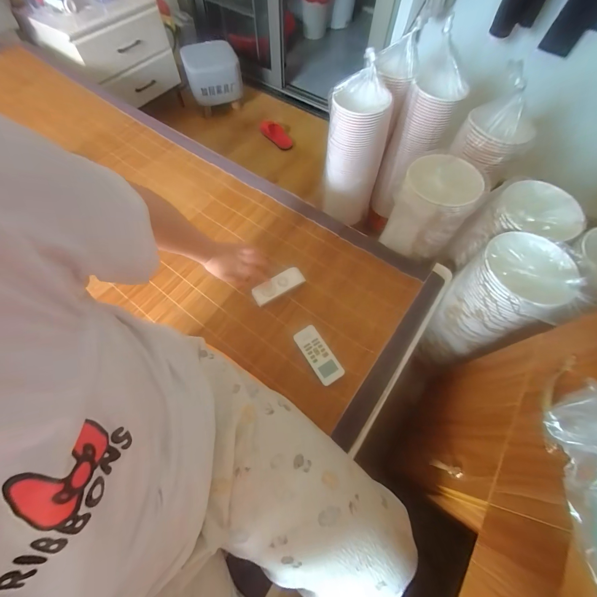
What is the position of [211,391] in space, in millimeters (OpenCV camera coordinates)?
(-128, 137, 400)

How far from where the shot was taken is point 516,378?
45.1cm

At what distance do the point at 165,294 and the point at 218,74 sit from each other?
1396 mm

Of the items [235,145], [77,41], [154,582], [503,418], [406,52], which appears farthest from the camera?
[235,145]

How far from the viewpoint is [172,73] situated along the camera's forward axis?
1412mm

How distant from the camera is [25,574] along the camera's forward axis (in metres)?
0.164

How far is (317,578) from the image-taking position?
362mm

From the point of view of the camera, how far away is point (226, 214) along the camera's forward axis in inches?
30.75

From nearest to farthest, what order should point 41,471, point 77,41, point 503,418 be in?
point 41,471 → point 503,418 → point 77,41

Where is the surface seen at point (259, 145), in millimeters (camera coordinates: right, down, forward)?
(-222, -872, 1539)

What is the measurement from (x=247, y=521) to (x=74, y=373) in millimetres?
314

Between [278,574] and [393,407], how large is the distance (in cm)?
72.2

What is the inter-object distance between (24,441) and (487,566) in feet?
1.472

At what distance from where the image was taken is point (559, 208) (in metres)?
0.573

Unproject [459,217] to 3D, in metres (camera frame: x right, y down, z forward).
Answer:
(0.361, -0.182, 0.608)

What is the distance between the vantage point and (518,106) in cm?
60.9

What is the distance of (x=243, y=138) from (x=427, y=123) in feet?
3.633

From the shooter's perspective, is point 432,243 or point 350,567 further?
point 432,243

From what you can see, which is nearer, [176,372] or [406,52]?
[176,372]

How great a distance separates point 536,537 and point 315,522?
0.237 metres

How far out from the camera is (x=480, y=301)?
1.790ft

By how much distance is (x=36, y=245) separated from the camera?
151mm

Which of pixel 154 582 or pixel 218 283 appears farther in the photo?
pixel 218 283
